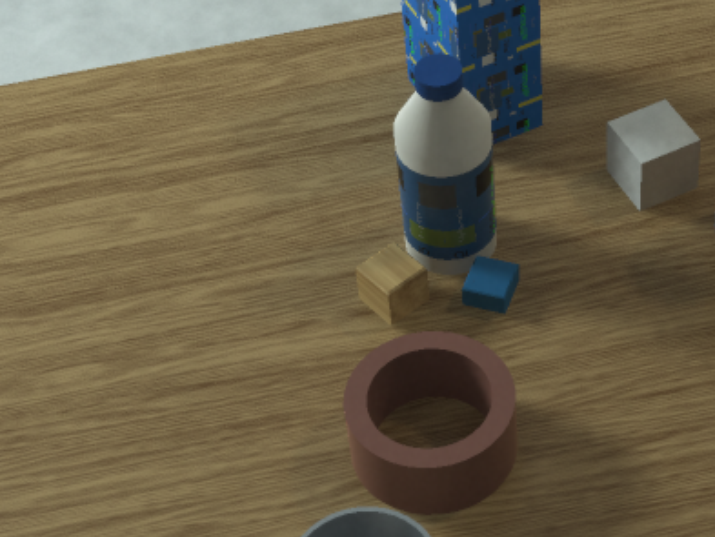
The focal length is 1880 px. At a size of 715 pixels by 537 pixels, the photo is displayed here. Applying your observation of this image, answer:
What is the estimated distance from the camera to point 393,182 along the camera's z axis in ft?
4.33

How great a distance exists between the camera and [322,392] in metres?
1.20

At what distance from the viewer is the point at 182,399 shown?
3.956ft

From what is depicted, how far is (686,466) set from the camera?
44.67 inches

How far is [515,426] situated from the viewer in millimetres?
1134

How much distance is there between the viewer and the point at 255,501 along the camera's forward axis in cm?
114.7

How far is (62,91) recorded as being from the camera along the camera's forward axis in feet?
4.64

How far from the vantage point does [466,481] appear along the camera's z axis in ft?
3.64
